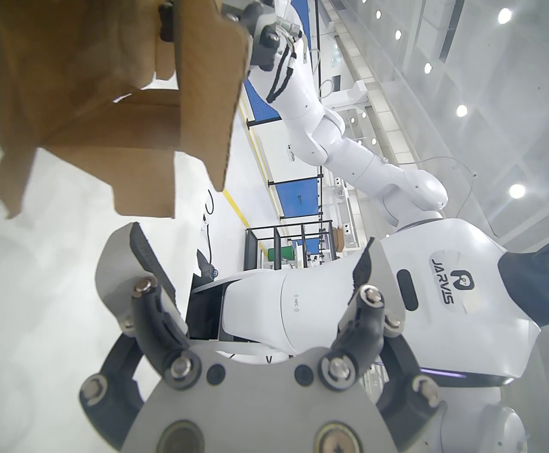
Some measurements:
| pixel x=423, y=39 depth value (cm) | 333.2 |
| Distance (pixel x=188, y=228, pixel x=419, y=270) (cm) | 43.6 |
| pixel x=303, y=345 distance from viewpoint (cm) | 46.9 |
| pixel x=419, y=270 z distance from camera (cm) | 33.5 |
